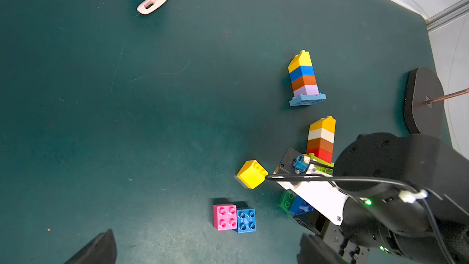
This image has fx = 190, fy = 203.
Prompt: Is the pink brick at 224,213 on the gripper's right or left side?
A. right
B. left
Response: A

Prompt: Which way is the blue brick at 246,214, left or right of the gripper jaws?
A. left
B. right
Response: B

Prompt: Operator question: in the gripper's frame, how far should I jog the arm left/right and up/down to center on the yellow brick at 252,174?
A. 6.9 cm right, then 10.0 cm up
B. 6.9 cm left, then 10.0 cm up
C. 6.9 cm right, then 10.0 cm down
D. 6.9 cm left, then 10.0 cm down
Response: C

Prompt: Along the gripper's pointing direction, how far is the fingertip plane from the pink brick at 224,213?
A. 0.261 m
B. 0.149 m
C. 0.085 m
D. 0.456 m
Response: B

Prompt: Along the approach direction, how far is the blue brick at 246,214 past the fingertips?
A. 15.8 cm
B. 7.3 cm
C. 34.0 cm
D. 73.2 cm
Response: A

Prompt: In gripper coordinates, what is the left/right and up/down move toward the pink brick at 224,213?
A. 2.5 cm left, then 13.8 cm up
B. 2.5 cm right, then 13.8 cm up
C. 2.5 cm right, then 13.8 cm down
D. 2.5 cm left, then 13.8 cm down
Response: C

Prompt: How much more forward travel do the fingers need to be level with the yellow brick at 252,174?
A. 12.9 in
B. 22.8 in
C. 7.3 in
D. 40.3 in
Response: C

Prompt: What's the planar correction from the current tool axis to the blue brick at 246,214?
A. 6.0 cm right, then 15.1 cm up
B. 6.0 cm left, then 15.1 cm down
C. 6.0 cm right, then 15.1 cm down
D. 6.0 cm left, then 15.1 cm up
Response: C

